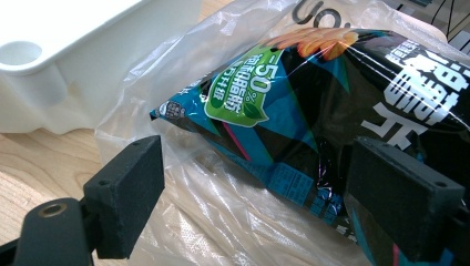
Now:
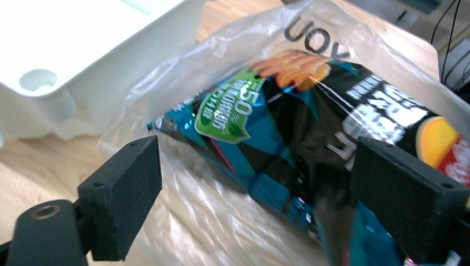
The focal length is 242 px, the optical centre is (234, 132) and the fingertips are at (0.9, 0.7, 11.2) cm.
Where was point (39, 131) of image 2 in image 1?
[27, 126]
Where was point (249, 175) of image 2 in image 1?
[267, 164]
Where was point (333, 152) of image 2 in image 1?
[368, 130]
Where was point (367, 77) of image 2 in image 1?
[403, 41]
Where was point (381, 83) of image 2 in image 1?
[421, 47]
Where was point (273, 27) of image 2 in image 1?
[284, 2]
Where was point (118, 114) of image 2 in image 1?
[116, 98]
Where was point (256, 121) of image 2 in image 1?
[276, 99]
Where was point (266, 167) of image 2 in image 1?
[286, 155]
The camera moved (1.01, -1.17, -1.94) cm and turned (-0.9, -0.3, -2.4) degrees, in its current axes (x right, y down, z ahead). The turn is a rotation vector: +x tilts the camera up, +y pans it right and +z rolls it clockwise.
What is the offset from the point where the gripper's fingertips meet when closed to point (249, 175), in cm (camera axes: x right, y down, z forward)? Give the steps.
Match in image 1: (267, 164)
Lens distortion: small
With the camera's turn undone = (267, 164) rotated by (0.9, 0.3, 2.4) degrees = (267, 162)
Shift in x = 267 - 249 = 18 px
Pixels from centre = 267 - 234 = 33 px
Depth = (focal length * move right - pixels from centre * move ahead) / shift = (242 * 1.01 - 33 * (-1.94)) / 18 = (244.42 - (-64.02)) / 18 = 308.44 / 18 = 17.1 cm
Right of the camera = (x - centre x) * depth / focal length = (249 - 234) * 17.1 / 242 = 1.1 cm
Down from the camera = (y - centre y) * depth / focal length = (175 - 132) * 17.1 / 242 = 3.0 cm
From the fingertips = (right, down, depth) - fingertips = (1.1, 3.0, 17.1) - (0.9, 0.7, 11.2) = (0.2, 2.3, 5.9) cm
Between the fingers? no
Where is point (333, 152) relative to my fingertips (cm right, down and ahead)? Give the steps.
Match in image 1: (368, 130)
Lens distortion: small
With the camera's turn undone = (368, 130) rotated by (0.9, 0.3, 2.4) degrees = (370, 132)
Shift in x = 370 - 333 = 37 px
Pixels from centre = 370 - 234 = 136 px
Depth = (focal length * move right - pixels from centre * move ahead) / shift = (242 * 1.01 - 136 * (-1.94)) / 37 = (244.42 - (-263.84)) / 37 = 508.26 / 37 = 13.7 cm
Right of the camera = (x - centre x) * depth / focal length = (333 - 234) * 13.7 / 242 = 5.6 cm
Down from the camera = (y - centre y) * depth / focal length = (152 - 132) * 13.7 / 242 = 1.1 cm
From the fingertips = (right, down, depth) - fingertips = (5.6, 1.1, 13.7) - (0.9, 0.7, 11.2) = (4.7, 0.4, 2.5) cm
Between the fingers? no
